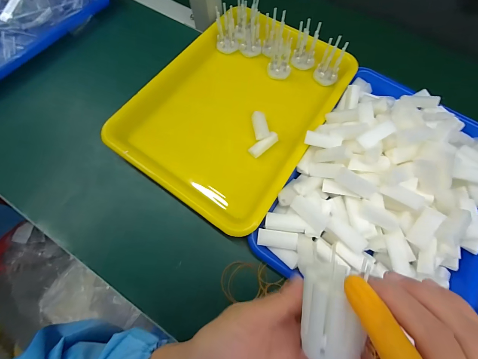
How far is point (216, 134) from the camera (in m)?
0.358
